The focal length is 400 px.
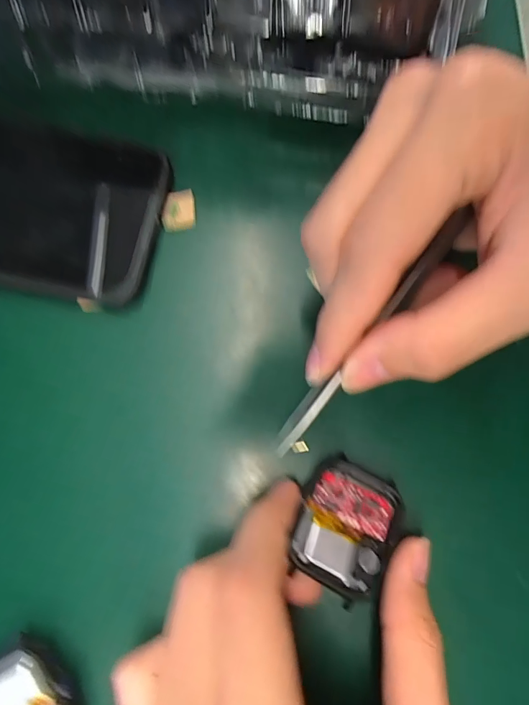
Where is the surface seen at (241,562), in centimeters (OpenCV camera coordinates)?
(-0.7, 6.2, 11.8)

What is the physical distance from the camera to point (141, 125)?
211 millimetres

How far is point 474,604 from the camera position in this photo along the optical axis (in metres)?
0.152

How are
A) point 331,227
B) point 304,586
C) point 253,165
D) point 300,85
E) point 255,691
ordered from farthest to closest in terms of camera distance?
point 253,165 > point 300,85 > point 304,586 > point 331,227 > point 255,691

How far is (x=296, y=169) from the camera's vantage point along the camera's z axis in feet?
0.715

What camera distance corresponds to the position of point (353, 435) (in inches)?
7.01

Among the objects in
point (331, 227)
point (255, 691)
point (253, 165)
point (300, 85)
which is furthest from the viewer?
point (253, 165)

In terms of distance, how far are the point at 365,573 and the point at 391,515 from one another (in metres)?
0.024

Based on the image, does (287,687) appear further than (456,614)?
No

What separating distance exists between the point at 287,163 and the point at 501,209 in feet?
0.421

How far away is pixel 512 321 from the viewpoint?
0.117 meters

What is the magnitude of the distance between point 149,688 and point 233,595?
5.9 cm

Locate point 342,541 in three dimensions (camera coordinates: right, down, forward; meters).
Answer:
(0.030, 0.072, 0.152)

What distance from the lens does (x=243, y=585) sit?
0.366 feet

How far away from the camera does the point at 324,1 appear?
0.470 feet

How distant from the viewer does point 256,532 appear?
0.422 feet

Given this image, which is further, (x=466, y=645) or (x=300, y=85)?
(x=300, y=85)

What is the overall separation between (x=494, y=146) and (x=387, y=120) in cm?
3.4

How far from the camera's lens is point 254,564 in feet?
0.385

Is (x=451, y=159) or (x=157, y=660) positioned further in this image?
(x=157, y=660)

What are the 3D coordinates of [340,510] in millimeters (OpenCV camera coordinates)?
(30, 61, 156)

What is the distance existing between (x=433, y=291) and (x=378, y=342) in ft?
0.130

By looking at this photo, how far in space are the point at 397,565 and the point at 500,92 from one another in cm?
14.9
